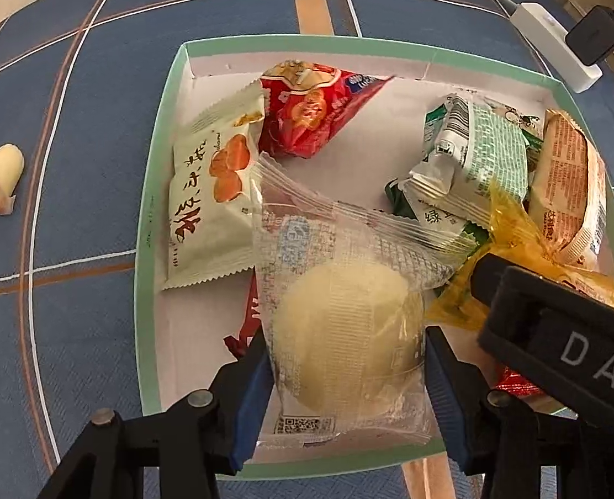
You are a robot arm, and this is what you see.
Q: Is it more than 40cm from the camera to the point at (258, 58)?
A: No.
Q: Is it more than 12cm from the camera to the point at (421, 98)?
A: Yes.
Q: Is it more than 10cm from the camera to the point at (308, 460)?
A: Yes.
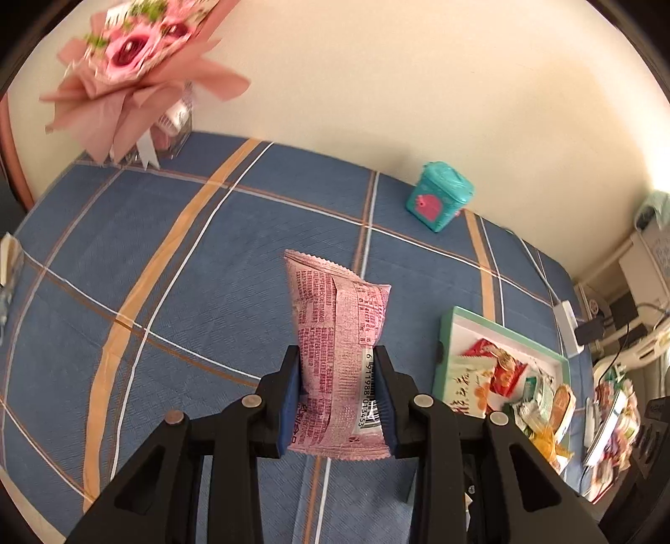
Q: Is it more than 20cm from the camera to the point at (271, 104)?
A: Yes.
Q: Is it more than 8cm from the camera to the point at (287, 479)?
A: Yes.
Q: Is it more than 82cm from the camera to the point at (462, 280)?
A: No.
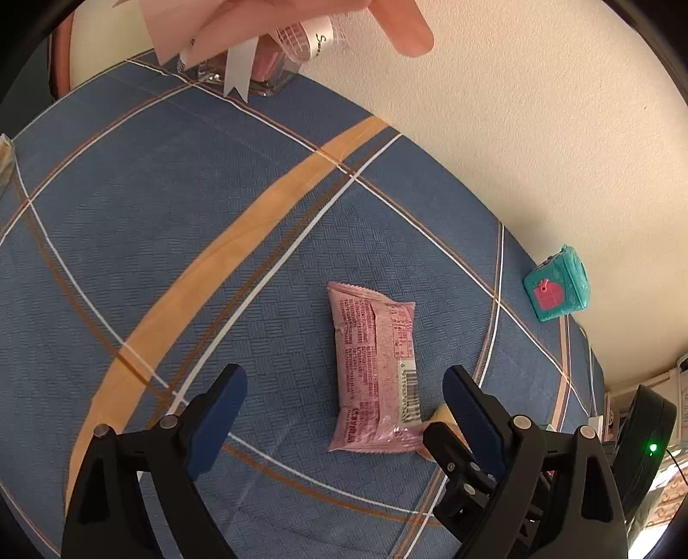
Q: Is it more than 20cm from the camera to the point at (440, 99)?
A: Yes.
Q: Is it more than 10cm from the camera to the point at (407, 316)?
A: Yes.
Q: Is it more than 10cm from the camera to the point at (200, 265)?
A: Yes.
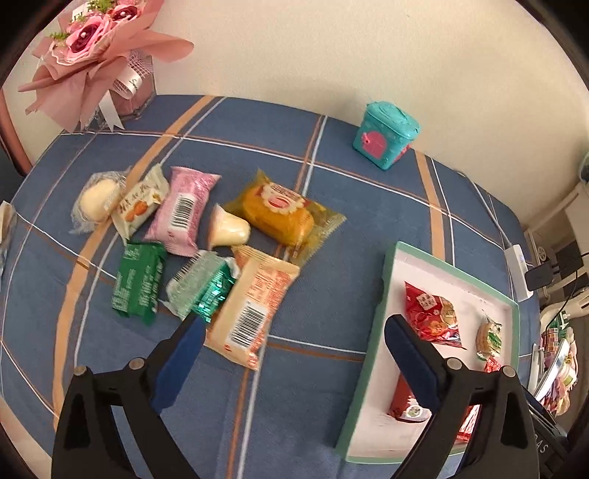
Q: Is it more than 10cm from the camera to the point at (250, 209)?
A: Yes.
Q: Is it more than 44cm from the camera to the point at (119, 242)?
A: No.
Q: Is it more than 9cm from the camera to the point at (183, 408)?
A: Yes.
